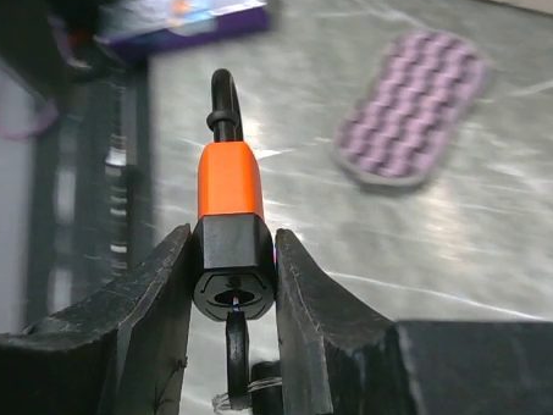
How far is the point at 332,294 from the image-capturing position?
9.4cm

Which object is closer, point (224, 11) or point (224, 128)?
point (224, 128)

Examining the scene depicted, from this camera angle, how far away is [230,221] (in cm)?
12.7

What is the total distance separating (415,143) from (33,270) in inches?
15.32

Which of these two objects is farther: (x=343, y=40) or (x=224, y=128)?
(x=343, y=40)

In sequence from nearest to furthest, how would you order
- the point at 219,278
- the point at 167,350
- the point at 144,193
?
the point at 167,350 < the point at 219,278 < the point at 144,193

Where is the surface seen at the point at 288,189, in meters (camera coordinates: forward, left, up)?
(0.435, -0.011, 0.016)

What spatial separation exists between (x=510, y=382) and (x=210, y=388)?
39.9cm

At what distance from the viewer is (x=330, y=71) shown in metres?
0.460

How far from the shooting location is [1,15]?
16.7 centimetres

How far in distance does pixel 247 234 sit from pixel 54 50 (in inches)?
4.70

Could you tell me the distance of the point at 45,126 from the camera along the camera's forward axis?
21.05 inches

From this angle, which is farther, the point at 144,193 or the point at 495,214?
the point at 144,193

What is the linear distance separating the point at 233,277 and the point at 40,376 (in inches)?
3.13

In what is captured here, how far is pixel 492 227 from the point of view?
379 mm

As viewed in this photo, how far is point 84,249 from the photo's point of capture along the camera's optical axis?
1.549 ft

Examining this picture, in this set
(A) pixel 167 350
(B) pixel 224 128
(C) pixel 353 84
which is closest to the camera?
(A) pixel 167 350

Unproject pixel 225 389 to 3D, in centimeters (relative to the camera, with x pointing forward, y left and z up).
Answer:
(39.7, 4.2, -14.8)

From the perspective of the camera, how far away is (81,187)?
0.497 m

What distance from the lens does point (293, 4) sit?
0.497m

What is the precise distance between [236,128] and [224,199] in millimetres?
32

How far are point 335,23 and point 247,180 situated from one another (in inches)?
15.29

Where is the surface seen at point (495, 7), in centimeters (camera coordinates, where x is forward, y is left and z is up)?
(43.2, -19.8, 18.1)
